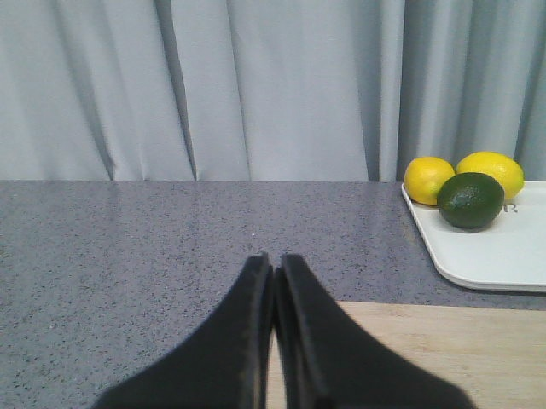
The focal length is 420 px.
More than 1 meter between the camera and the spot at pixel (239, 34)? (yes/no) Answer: no
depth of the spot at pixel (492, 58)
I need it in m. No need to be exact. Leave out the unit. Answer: 0.62
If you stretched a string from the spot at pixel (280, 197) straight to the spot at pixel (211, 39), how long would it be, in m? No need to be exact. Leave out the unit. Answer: 0.24
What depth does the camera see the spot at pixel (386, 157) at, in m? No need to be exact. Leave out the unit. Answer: 0.65
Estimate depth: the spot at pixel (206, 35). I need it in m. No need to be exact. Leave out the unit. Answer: 0.58
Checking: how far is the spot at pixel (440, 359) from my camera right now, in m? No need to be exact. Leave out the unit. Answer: 0.30
